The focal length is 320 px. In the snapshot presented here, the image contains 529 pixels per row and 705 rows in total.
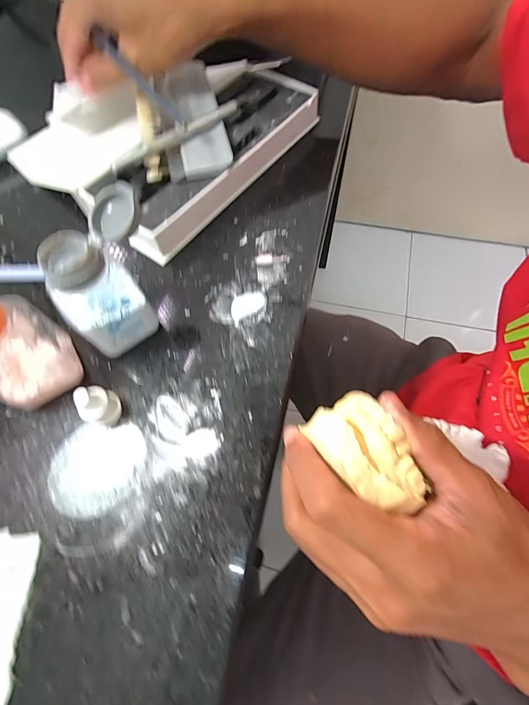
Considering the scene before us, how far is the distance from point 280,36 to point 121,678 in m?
0.408

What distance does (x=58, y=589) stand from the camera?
15.7cm

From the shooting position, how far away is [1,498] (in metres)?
0.175

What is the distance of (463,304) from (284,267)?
1053mm

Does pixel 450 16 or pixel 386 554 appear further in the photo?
pixel 450 16

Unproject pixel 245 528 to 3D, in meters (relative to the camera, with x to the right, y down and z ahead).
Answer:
(-0.010, 0.090, 0.164)

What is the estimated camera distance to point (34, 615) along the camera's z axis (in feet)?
0.504

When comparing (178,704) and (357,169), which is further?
(357,169)

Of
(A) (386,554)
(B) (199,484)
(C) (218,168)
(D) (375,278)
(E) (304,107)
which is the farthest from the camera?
(D) (375,278)

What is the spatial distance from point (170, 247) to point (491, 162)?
42.49 inches

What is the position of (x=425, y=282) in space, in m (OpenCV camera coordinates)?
(0.557, -0.242, 1.113)

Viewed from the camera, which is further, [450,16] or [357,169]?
[357,169]

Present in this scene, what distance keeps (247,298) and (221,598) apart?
6.72 inches

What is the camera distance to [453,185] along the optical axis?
39.93 inches

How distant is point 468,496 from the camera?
5.66 inches

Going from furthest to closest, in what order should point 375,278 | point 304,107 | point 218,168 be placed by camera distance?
point 375,278 > point 304,107 > point 218,168

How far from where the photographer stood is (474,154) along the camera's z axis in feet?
2.982

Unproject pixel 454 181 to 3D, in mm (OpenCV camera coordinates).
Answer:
(590, -531, 1001)

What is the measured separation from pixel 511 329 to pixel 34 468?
35.3cm

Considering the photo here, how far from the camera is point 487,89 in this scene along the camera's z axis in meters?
0.298

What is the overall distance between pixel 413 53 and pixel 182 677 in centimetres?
44.3

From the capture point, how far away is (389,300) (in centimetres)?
110.0

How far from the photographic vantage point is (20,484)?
17.9cm
